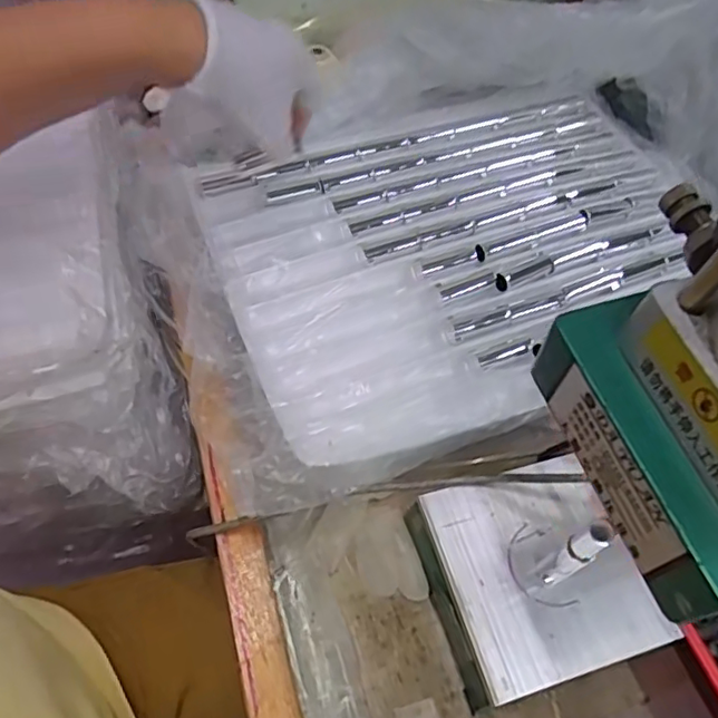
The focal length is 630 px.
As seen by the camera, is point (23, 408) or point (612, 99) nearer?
point (23, 408)

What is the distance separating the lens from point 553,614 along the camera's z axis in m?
0.363

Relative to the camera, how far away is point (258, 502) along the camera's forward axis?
0.375 m

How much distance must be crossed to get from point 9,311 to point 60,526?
27.2cm

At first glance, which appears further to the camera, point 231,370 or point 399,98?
point 399,98

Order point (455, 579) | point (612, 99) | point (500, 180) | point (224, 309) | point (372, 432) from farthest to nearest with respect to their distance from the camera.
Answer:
1. point (612, 99)
2. point (500, 180)
3. point (224, 309)
4. point (372, 432)
5. point (455, 579)

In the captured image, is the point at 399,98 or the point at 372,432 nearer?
the point at 372,432

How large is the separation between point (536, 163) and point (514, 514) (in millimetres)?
340

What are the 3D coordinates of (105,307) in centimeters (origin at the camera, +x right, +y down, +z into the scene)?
(-16.1, -3.3, 40.1)

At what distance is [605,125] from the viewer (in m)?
0.619

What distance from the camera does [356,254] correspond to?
0.504 meters

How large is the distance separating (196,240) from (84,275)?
0.108 meters

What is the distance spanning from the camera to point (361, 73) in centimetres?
56.4

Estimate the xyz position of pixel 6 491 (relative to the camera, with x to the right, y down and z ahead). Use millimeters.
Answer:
(-260, 97, 466)

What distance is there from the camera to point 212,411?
41.7 cm

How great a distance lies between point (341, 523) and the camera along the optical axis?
424 millimetres

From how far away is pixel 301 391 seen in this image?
0.440 meters

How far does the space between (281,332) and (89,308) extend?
13.4 cm

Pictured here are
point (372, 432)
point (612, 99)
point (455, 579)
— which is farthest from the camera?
point (612, 99)

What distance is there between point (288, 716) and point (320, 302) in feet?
0.892

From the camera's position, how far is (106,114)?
1.755ft

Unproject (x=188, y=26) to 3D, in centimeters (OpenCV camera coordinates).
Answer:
(-9.0, -17.6, 33.5)

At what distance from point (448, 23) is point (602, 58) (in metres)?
0.137
